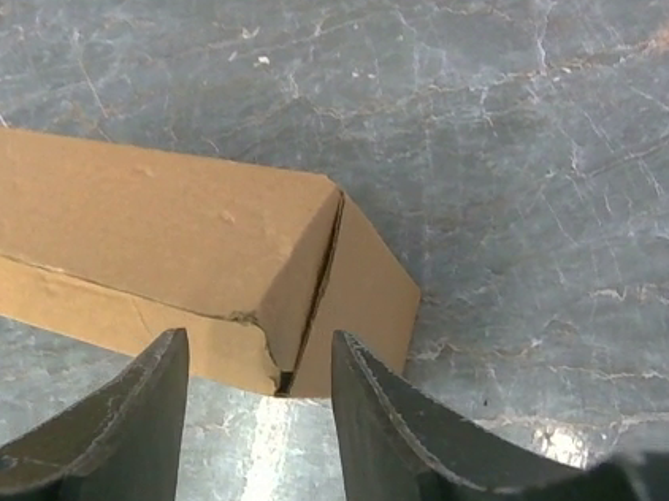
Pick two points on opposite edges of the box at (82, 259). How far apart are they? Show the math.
True size ≈ 6.6 cm
Opposite edges: (71, 334), (100, 143)
Size in pixels = √((100 − 71)² + (334 − 143)²) = 193 px
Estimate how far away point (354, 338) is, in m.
0.14
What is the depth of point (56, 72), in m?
0.47
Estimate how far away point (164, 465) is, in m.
0.11
